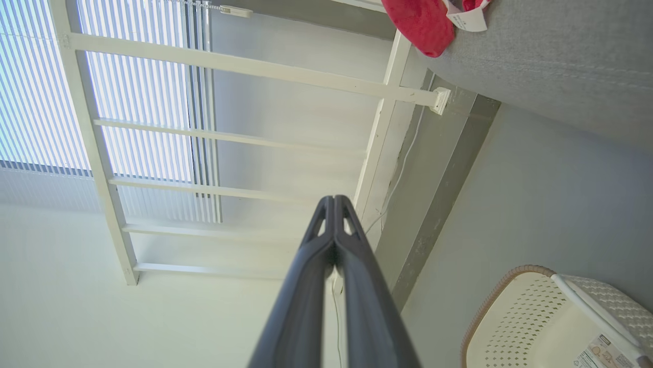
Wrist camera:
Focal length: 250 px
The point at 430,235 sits 0.778 m from the camera.
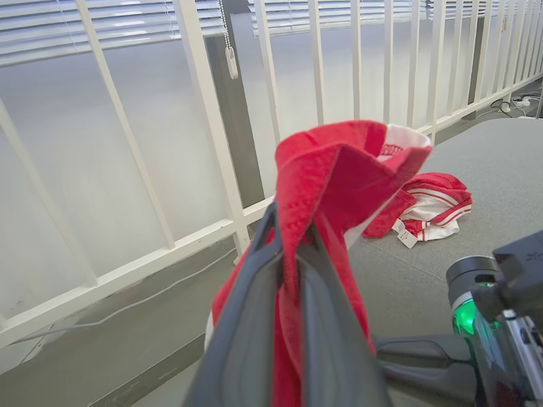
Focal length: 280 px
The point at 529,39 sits 1.877 m from the camera.
